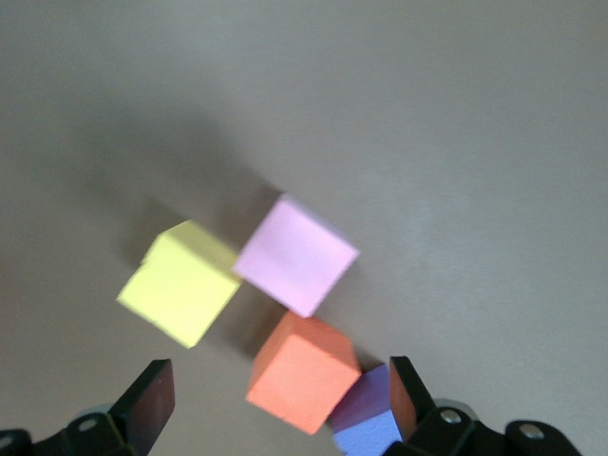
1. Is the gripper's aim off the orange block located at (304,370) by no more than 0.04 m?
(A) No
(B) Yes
A
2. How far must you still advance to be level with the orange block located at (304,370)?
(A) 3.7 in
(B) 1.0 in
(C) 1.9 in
A
